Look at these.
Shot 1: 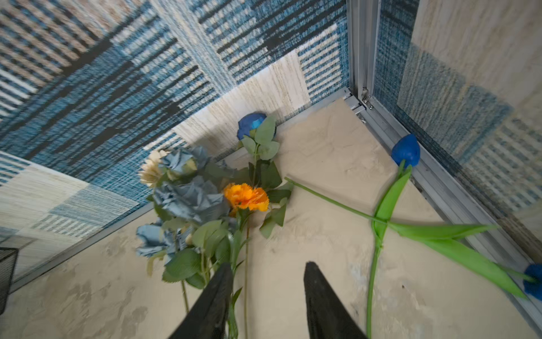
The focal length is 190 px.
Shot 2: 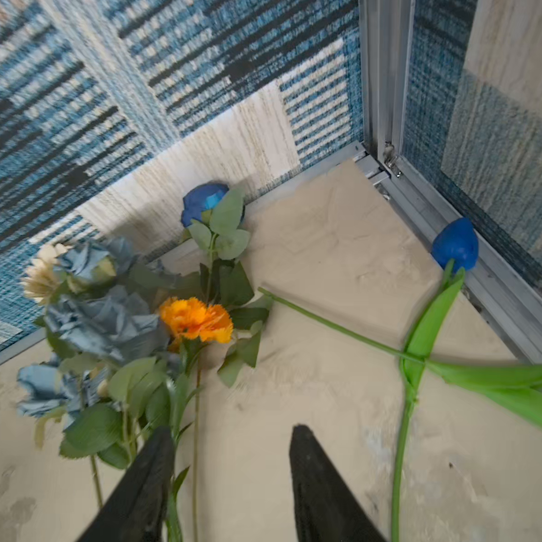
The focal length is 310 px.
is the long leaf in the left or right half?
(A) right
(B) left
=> A
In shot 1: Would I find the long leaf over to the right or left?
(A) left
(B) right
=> B
